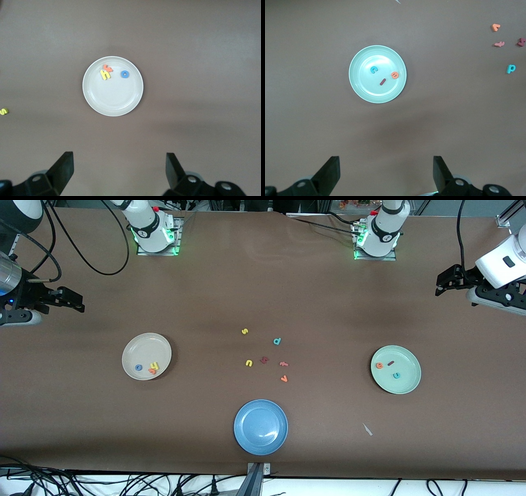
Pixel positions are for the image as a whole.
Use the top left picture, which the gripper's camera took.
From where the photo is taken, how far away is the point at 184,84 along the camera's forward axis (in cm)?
53.7

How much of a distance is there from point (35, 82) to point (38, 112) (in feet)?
0.350

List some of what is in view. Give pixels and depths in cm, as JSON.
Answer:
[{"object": "beige plate", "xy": [113, 98], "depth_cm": 54.6}]

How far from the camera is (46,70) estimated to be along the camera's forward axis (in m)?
0.530

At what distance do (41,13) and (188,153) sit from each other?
0.694 m

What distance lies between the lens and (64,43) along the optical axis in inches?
20.11

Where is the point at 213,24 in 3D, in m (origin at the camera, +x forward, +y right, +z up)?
(0.497, 0.260, 0.236)

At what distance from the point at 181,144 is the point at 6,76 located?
66.0cm

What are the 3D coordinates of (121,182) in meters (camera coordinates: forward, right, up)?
(0.619, -0.040, -0.328)

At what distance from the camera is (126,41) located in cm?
50.9

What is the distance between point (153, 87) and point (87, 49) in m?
0.251

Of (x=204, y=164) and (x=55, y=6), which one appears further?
(x=204, y=164)

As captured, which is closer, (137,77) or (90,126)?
(137,77)

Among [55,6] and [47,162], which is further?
[47,162]

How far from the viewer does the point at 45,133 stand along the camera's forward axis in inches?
22.77

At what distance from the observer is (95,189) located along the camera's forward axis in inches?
24.71

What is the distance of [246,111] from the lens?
556 millimetres

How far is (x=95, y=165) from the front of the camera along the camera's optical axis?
605mm
